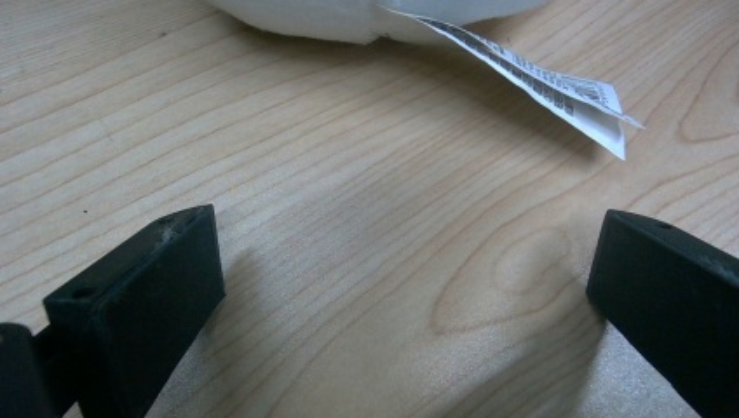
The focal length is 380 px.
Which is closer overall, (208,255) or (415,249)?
(208,255)

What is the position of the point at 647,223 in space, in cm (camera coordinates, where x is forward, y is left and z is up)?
(7.3, -5.4, -0.3)

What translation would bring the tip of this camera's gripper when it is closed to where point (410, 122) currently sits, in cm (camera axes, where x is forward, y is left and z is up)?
(0.4, -0.3, 3.4)

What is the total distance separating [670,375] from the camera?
6.5cm

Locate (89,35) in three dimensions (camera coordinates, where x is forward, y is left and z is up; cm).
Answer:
(13.3, 10.0, 6.2)

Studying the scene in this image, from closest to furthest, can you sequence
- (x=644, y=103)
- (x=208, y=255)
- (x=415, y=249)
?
(x=208, y=255), (x=415, y=249), (x=644, y=103)

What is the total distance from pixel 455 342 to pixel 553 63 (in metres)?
0.10

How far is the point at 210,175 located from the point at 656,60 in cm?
15.3

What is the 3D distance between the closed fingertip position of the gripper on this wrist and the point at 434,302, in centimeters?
2.5

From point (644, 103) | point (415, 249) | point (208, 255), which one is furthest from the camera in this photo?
point (644, 103)

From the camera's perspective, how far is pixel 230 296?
0.10 metres

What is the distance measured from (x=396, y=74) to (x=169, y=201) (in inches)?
3.18

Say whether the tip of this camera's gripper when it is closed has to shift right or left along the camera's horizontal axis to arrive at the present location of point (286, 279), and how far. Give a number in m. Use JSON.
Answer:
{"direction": "left", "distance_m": 0.031}

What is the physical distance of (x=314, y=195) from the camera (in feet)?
0.35

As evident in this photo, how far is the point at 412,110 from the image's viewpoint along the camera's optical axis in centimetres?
12.0

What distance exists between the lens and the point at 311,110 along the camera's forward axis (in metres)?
0.12

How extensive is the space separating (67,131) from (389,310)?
0.11 m

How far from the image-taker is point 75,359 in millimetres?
54

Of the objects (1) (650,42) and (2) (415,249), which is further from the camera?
(1) (650,42)

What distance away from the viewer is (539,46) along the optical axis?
0.434ft

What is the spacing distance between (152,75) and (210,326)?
0.09 meters

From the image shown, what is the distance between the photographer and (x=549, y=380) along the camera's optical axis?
0.286 ft

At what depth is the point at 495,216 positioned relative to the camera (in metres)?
0.10

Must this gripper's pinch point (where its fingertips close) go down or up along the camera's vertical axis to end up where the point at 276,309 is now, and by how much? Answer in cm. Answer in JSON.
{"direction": "down", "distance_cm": 1.7}

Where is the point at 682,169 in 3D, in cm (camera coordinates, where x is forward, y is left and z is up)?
(11.1, -9.3, 1.2)

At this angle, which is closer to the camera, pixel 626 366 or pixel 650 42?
pixel 626 366
